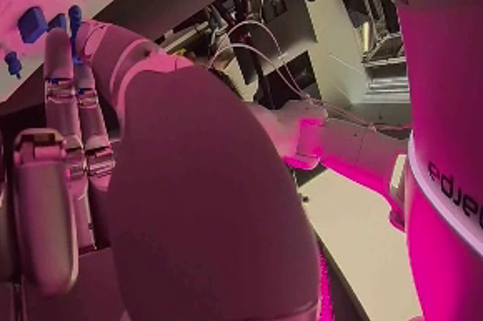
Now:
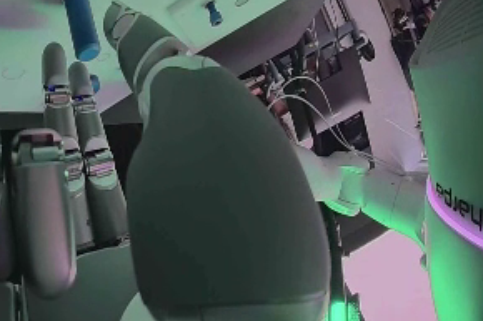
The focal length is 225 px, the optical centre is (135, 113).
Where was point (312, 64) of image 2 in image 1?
[256, 6]
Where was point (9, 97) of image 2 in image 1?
out of view
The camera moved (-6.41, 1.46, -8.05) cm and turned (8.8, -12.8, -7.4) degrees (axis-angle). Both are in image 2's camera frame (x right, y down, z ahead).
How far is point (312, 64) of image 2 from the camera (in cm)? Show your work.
Same point in image 1: (256, 6)
Lens distortion: too large to triangulate
Depth by eye: about 119.6 cm
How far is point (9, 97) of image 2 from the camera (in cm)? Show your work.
Same point in image 1: out of view, so can't triangulate
Depth by eye: about 23.9 cm
